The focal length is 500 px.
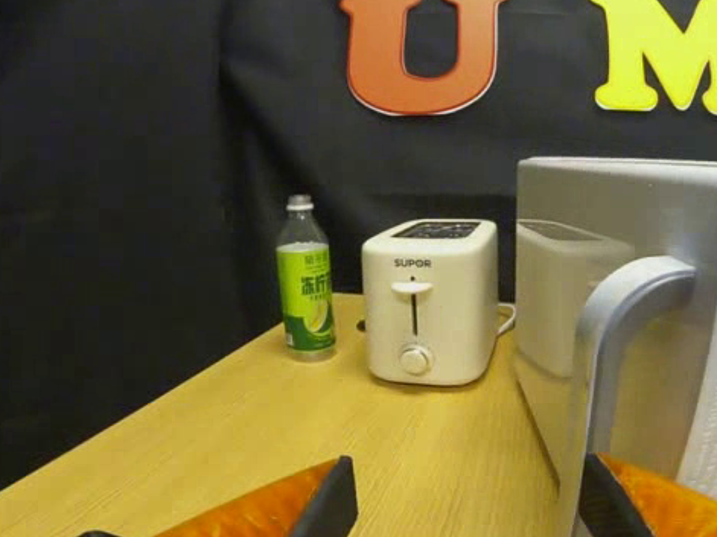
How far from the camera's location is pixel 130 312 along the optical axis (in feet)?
2.660

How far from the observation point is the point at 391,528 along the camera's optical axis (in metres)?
0.288

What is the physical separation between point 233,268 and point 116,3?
63.2cm

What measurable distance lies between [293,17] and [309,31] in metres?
0.055

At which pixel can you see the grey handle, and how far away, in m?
(597, 358), 0.137 m

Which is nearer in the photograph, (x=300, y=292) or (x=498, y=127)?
(x=300, y=292)

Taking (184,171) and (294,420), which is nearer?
(294,420)

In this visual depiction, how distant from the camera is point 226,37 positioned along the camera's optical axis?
2.883 ft

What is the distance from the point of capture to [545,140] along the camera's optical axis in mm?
789

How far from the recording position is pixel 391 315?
480 millimetres

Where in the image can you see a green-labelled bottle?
(305, 280)

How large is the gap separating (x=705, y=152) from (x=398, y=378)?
720 millimetres

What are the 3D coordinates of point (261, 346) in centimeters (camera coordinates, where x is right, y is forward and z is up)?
(-13.2, 63.3, -11.5)

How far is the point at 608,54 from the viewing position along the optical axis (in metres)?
0.719

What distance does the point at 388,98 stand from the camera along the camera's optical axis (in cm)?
84.8

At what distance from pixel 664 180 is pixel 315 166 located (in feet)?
2.664

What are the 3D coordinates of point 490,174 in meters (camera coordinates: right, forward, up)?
(0.232, 0.830, 0.192)

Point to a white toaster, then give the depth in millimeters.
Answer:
(428,301), 462 millimeters

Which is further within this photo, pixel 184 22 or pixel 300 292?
pixel 184 22

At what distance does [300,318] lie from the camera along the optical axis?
570 millimetres
